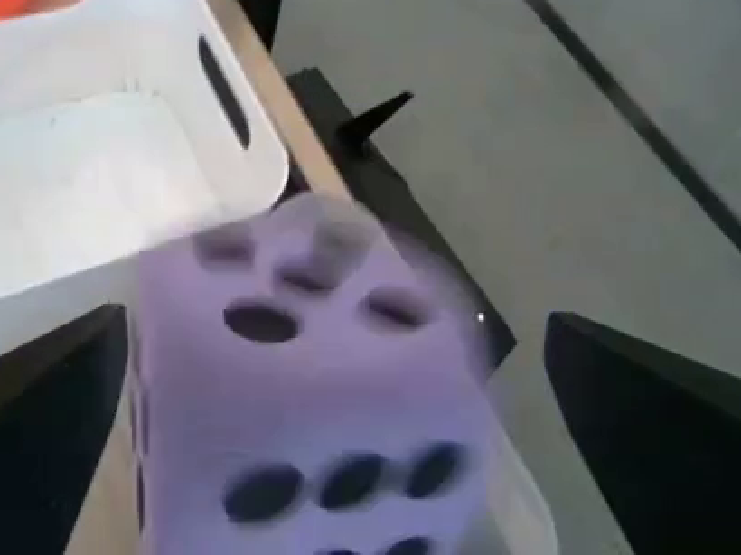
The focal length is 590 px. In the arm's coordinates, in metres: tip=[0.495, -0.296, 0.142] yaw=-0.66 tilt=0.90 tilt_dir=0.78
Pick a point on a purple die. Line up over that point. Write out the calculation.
Purple die: pixel (253, 476)
Spot straight below the gripper: (251, 463)
Error right in the picture ≈ -0.009 m
Error up in the picture ≈ -0.017 m
Picture right, in the arm's axes = (cos(yaw), sin(yaw)) = (cos(-0.66), sin(-0.66)) = (0.790, -0.613)
Picture up, in the arm's axes = (-sin(yaw), cos(yaw)) = (0.613, 0.790)
Move = error right × picture right + error up × picture up = -0.009 × (0.790, -0.613) + (-0.017) × (0.613, 0.790) = (-0.018, -0.008) m
New position = tip + move = (0.495, -0.296) + (-0.018, -0.008) = (0.477, -0.304) m
Length of the move = √((-0.018)² + (-0.008)²) = 0.01970 m
Already lined up (within 0.02 m)? 0.01970 < 0.02, so yes
